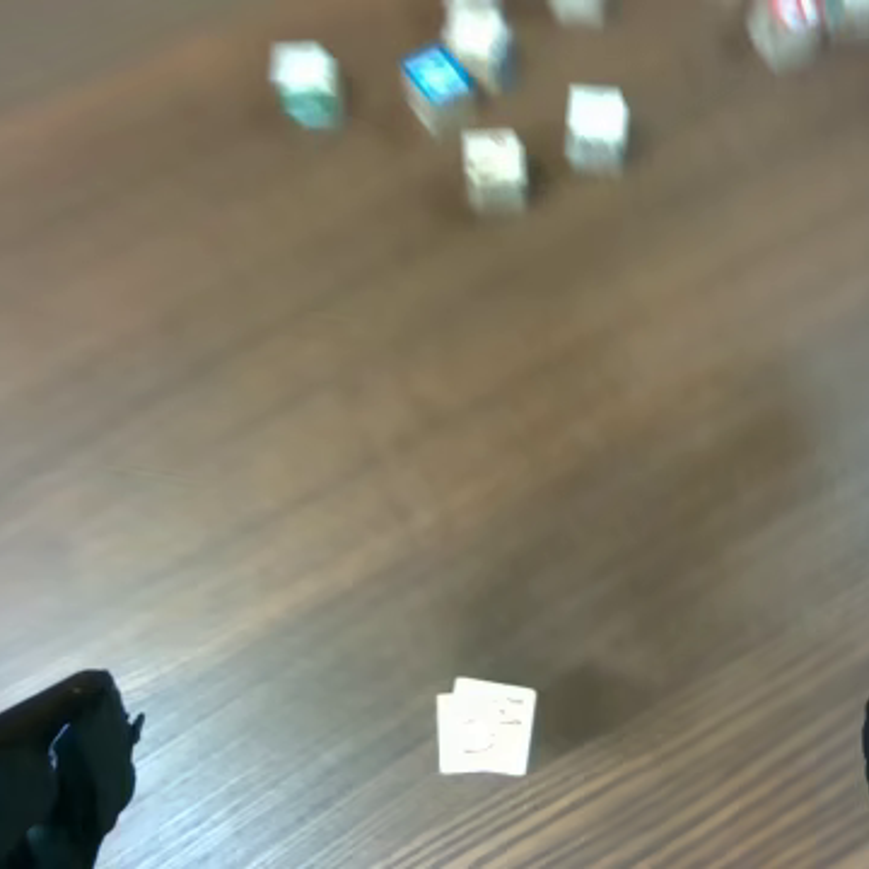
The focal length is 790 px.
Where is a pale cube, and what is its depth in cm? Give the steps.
Position in the image: (305, 71)
Edges: (273, 85), (339, 85)
Size in the image = 339 − 273 = 66 px
Physical size ≈ 3.8 cm
Depth = focal length × physical size / size in the image = 790 × 3.8 / 66 = 45.5 cm
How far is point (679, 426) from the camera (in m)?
0.417
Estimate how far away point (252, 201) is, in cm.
46.9
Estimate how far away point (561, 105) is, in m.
0.489
